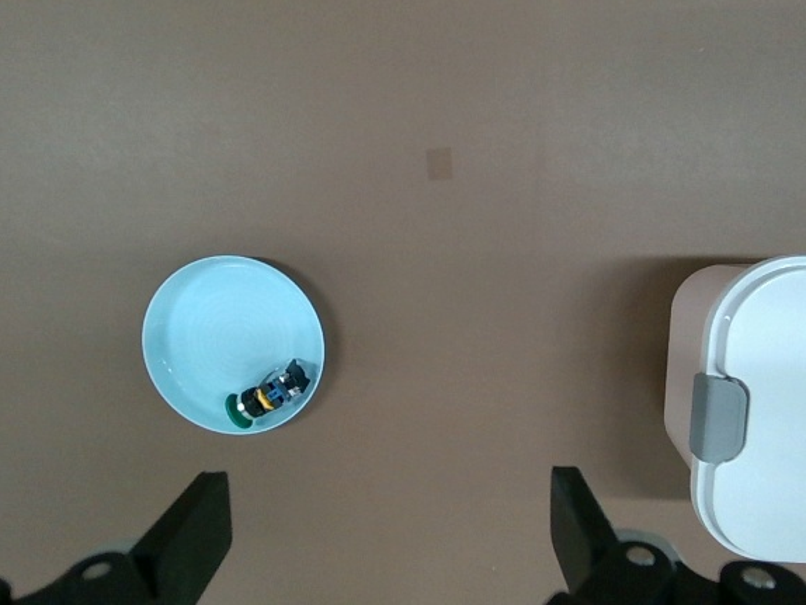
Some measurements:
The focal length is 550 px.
- the light blue plate at (229,320) horizontal side vs hand: Left
- gripper advance needed to reach the light blue plate at (229,320): 39 centimetres
